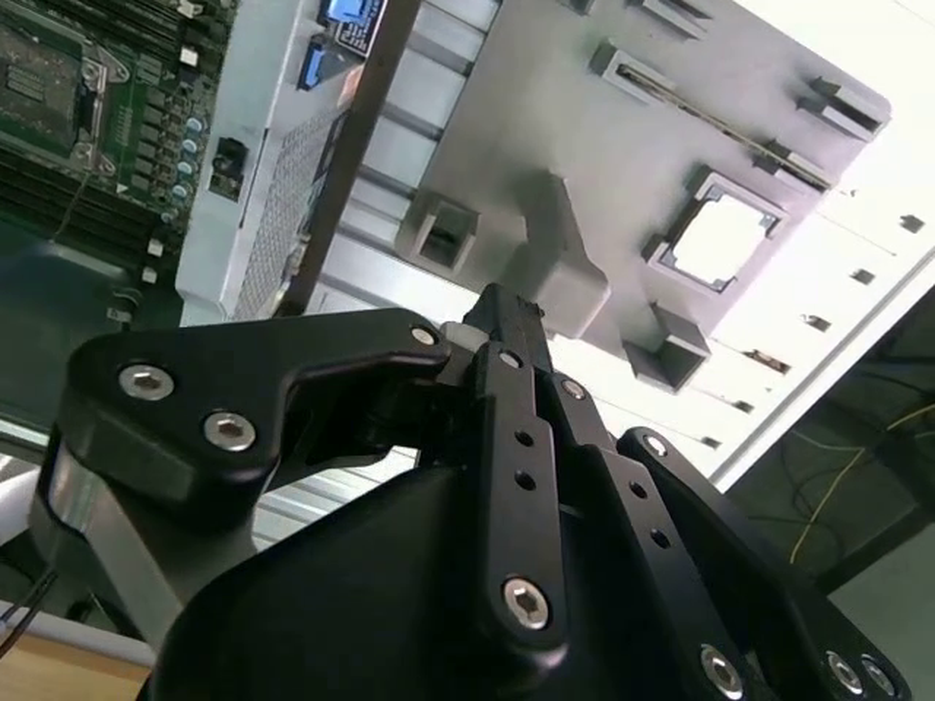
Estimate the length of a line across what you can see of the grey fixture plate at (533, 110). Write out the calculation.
Real span ≈ 21.6 cm
Opposite edges: (468, 84), (792, 232)
Span in pixels = √((792 − 468)² + (232 − 84)²) = 356 px
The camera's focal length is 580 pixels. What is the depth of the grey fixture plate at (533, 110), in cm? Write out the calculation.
Depth = focal length × real span / span in pixels = 580 × 21.6 / 356 = 35.2 cm
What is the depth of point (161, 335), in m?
0.08
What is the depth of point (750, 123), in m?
0.32
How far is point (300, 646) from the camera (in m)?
0.06
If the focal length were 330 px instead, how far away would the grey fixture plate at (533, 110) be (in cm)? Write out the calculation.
Depth = focal length × real span / span in pixels = 330 × 21.6 / 356 = 20.0 cm
